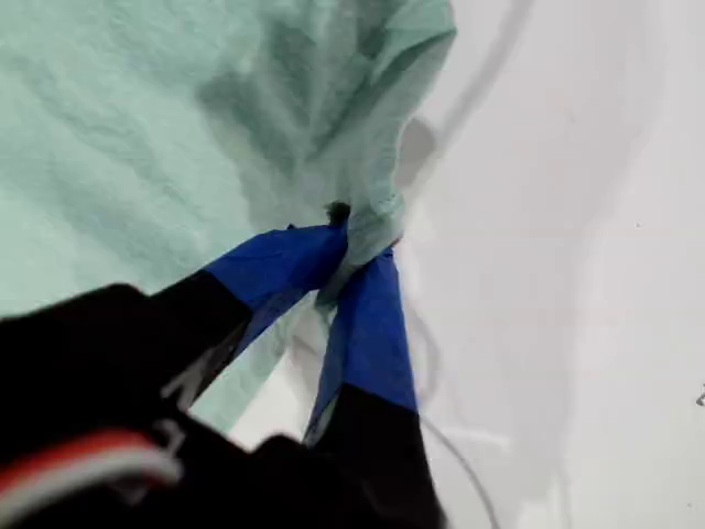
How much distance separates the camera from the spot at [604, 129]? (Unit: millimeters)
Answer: It's about 197 mm away.
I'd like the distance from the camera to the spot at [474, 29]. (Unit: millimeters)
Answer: Somewhere near 195 mm.
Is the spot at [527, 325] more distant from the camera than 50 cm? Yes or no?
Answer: No.
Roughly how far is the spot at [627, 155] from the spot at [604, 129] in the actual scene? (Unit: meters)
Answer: They're about 0.013 m apart.
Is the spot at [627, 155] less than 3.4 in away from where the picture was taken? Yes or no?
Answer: No.
